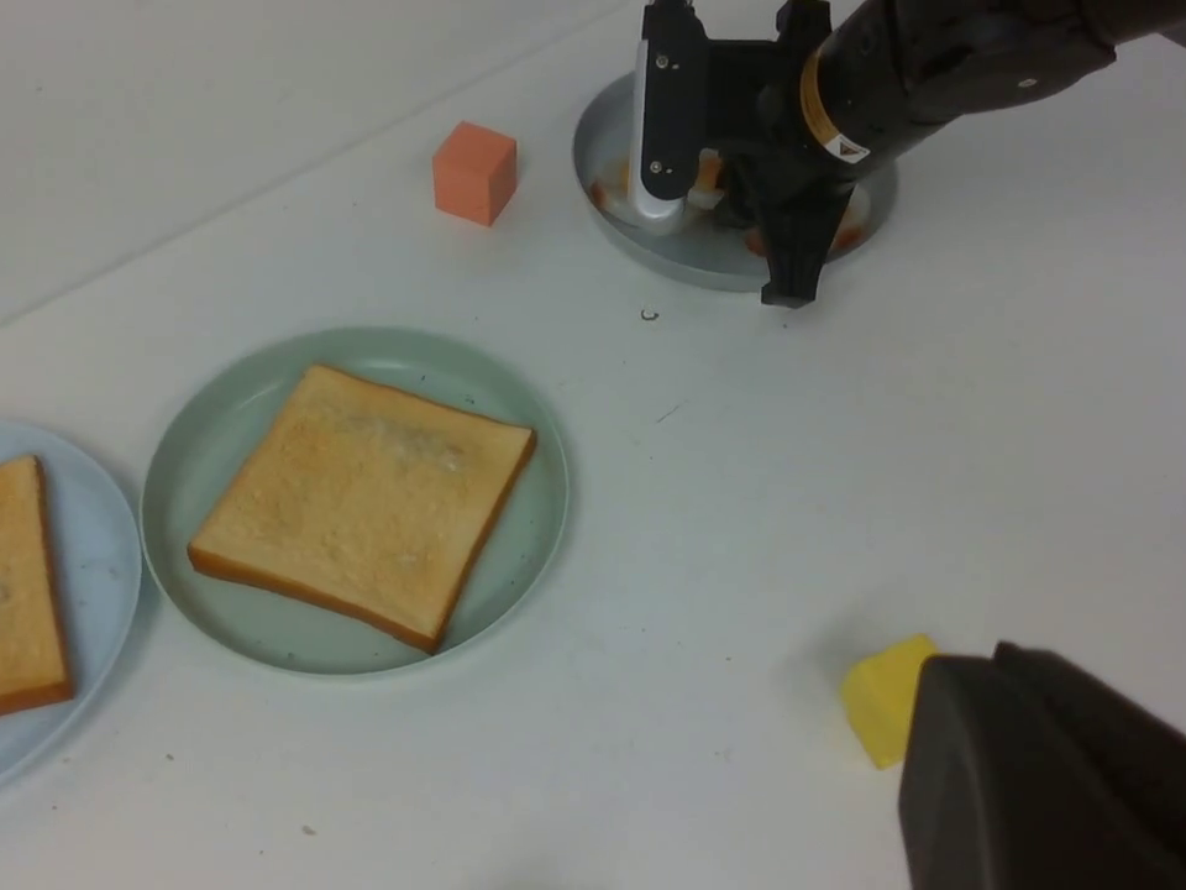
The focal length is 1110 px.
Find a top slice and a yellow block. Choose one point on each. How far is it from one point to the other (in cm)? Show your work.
Top slice: pixel (355, 514), depth: about 48.8 cm
Yellow block: pixel (881, 681), depth: about 44.1 cm
Gap across the image: about 22.5 cm
Depth gap = 48.8 - 44.1 = 4.7 cm
Distance = sqrt(gap across the image^2 + depth gap^2) = sqrt(22.5^2 + 4.7^2) = 23.0 cm
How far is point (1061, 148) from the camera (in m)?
0.690
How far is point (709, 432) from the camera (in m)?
0.551
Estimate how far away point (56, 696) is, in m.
0.443
